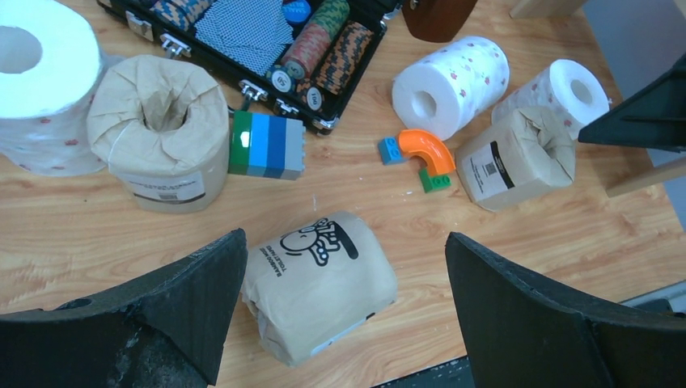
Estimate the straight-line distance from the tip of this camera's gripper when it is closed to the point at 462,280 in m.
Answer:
0.050

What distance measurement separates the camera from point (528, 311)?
3.24 inches

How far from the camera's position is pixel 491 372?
0.338ft

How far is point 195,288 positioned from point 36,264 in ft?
1.027

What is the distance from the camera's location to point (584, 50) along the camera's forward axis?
0.737m

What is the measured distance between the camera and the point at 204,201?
34.6cm

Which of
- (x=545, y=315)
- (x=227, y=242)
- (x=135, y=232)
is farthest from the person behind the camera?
(x=135, y=232)

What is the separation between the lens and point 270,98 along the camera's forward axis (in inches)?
15.92

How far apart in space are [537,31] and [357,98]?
46.6cm

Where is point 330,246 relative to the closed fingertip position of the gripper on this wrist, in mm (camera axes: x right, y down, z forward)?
(-15, 25, 152)

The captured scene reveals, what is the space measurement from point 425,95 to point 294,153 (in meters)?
0.192

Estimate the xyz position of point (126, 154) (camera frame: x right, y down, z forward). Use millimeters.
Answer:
(-161, -31, 251)

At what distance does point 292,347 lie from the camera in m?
0.276

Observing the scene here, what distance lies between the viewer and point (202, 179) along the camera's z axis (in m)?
0.294

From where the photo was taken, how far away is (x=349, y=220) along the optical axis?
325 millimetres

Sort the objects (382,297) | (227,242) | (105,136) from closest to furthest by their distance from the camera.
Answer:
1. (227,242)
2. (105,136)
3. (382,297)

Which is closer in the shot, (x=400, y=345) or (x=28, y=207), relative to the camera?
(x=28, y=207)

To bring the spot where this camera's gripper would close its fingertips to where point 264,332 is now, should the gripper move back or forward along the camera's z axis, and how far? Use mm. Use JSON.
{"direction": "forward", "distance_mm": 162}

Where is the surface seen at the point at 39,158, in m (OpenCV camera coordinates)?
(-0.264, -0.033, 0.294)

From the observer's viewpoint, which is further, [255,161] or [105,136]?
[255,161]

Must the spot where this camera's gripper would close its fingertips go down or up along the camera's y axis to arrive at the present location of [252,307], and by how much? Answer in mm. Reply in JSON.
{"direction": "down", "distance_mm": 73}

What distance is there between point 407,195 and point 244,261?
1.119 ft

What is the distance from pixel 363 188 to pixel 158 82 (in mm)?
253

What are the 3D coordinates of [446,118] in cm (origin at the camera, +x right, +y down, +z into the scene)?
(12.1, -9.9, 43.8)

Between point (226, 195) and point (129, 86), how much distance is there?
14.7 cm

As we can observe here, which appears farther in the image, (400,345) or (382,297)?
(400,345)

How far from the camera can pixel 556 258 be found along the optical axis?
52.3 cm
